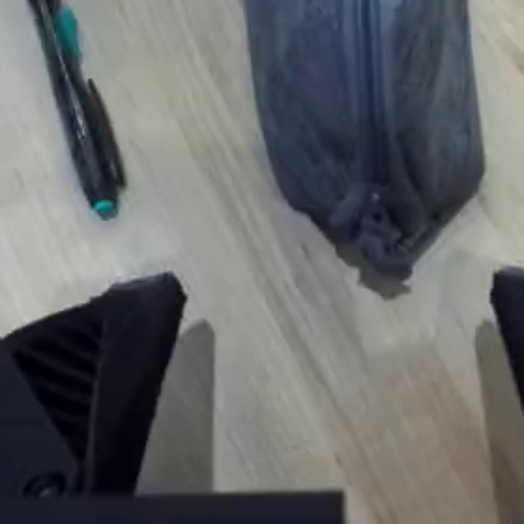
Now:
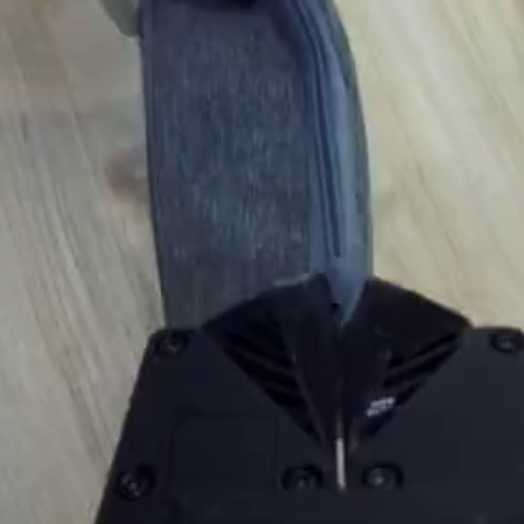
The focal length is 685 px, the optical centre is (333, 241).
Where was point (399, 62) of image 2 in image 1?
out of view
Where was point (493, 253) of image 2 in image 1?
out of view
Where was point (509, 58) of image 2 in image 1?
out of view
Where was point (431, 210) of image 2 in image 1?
out of view
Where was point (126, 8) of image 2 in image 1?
out of view
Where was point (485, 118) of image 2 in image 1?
out of view
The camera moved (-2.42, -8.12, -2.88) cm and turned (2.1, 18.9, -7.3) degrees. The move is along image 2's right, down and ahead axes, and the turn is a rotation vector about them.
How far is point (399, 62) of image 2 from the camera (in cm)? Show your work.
Match in image 1: out of view, so can't triangulate
Depth ~ 38.7 cm
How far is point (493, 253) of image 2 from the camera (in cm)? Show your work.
Match in image 1: out of view, so can't triangulate
Depth ~ 37.0 cm
